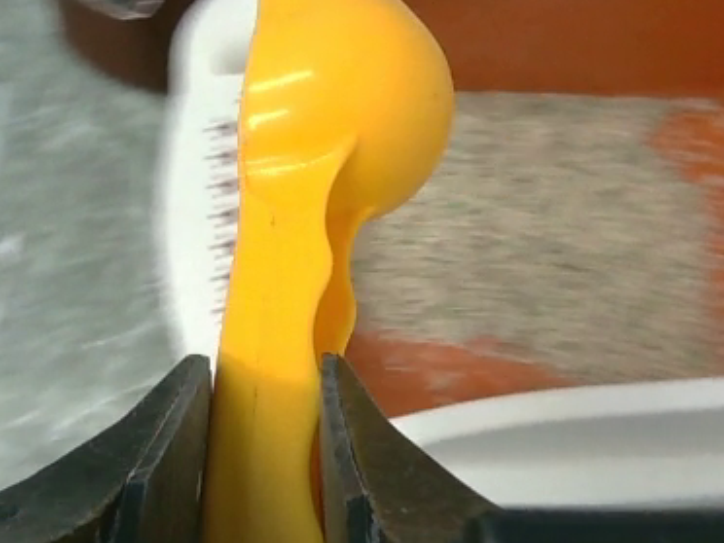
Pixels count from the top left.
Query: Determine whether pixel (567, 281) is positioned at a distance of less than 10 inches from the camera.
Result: no
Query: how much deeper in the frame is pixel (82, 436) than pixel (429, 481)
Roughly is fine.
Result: about 14 inches
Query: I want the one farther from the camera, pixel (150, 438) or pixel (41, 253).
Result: pixel (41, 253)
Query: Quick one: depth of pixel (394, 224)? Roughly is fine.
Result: about 19 inches
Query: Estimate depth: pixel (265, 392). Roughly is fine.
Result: about 5 inches
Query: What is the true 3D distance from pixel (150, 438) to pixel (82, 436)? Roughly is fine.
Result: about 15 inches
